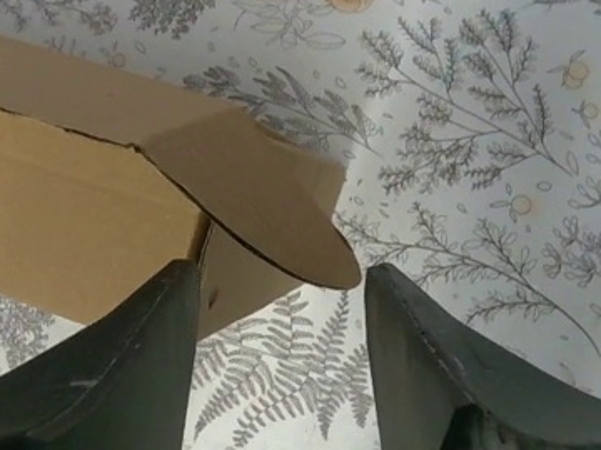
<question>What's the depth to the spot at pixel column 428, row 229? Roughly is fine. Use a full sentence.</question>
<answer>In this image, the depth of the spot at pixel column 428, row 229 is roughly 36 cm.</answer>
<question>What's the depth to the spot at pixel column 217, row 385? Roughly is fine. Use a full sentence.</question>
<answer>In this image, the depth of the spot at pixel column 217, row 385 is roughly 37 cm.</answer>
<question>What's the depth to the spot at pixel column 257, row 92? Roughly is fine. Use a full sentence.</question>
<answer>In this image, the depth of the spot at pixel column 257, row 92 is roughly 37 cm.</answer>
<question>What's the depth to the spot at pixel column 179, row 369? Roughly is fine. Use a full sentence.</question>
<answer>In this image, the depth of the spot at pixel column 179, row 369 is roughly 12 cm.</answer>
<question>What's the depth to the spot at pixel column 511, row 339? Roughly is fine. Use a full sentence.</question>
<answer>In this image, the depth of the spot at pixel column 511, row 339 is roughly 35 cm.</answer>
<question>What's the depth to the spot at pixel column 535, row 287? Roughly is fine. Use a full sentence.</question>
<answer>In this image, the depth of the spot at pixel column 535, row 287 is roughly 35 cm.</answer>
